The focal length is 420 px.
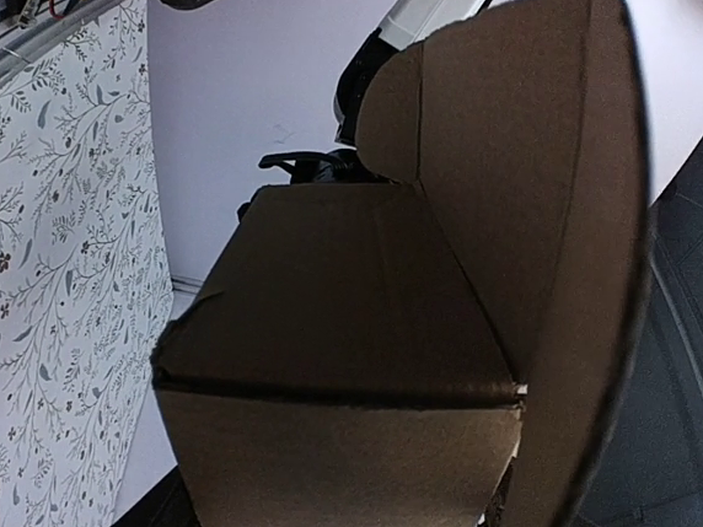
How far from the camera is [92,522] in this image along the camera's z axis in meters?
0.50

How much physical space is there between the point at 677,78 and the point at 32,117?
0.87m

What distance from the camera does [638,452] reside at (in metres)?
2.45

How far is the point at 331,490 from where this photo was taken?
6.2cm

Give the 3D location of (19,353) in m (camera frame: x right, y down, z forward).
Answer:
(-0.325, 0.089, 0.315)

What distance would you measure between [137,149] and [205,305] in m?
0.57

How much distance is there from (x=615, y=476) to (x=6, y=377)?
368.9 centimetres

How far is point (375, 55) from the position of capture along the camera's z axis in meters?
0.27

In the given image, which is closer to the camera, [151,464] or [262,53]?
[262,53]

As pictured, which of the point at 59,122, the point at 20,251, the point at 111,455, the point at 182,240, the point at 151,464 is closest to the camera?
the point at 20,251

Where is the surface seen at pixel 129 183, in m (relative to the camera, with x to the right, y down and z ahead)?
(-0.319, -0.115, 0.539)

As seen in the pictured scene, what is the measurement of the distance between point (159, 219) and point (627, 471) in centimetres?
348.6

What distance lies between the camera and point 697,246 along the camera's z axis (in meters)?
2.36

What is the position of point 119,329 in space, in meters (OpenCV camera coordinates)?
(-0.371, 0.108, 0.597)

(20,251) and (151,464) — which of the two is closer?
(20,251)

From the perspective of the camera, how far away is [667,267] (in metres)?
2.60

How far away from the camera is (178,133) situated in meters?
0.63

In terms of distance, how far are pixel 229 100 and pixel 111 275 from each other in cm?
31.6

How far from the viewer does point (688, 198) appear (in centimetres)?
249.8

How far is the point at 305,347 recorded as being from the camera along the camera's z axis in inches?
2.41

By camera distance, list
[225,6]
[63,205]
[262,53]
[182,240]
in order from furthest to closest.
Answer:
[182,240] → [262,53] → [225,6] → [63,205]

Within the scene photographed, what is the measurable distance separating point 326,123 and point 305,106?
1.77 inches

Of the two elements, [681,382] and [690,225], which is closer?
[681,382]
